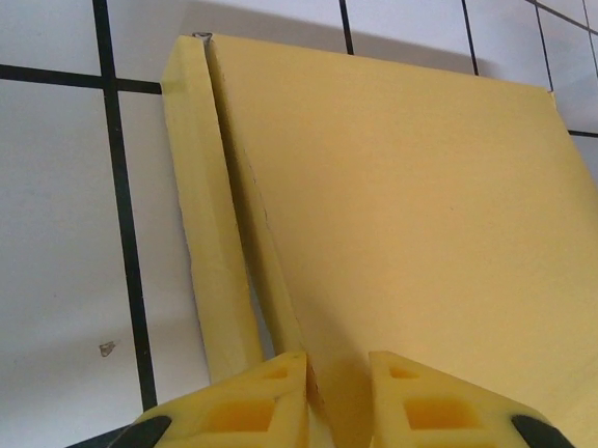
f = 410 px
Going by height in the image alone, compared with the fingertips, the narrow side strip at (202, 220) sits higher.
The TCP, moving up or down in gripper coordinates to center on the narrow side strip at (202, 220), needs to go 1 inch up.
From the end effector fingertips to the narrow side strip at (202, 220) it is 2 inches.
